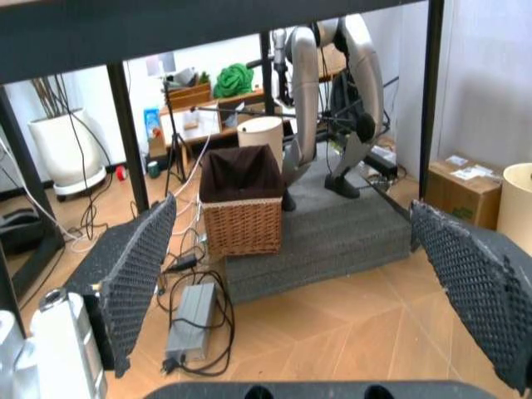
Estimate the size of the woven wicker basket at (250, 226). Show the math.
Actual span ≈ 29.1 cm
Opposite edges: (206, 229), (280, 225)
Apparent span = √((280 - 206)² + (229 - 225)²) = 74 px
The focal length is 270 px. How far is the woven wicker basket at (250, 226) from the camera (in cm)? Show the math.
Distance from the camera = focal length × actual span / apparent span = 270 × 29.1 / 74 = 106.2 cm
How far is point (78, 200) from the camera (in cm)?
217.2
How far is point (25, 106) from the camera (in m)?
2.337
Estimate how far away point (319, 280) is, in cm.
110.2
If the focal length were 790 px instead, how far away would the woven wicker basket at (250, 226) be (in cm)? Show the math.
Distance from the camera = focal length × actual span / apparent span = 790 × 29.1 / 74 = 310.7 cm
